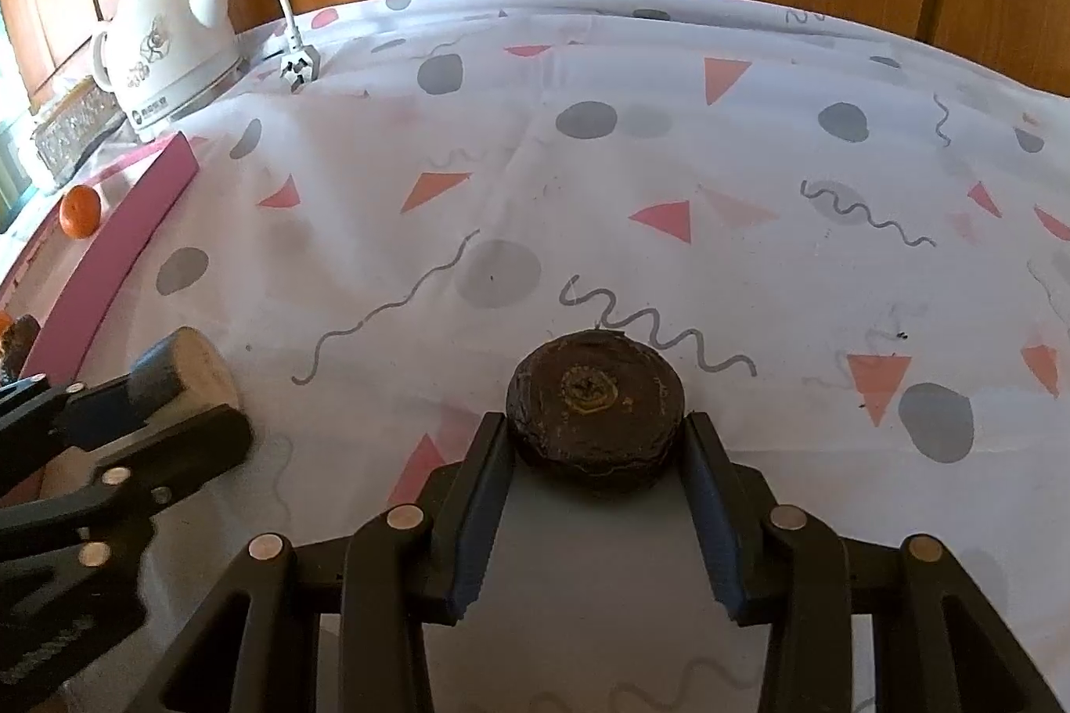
### Looking at the picture, what's the actual width of the dark round fruit at (x=594, y=402) in mm? A rough figure will do. Reply in plain English.
The width of the dark round fruit at (x=594, y=402) is 41 millimetres.

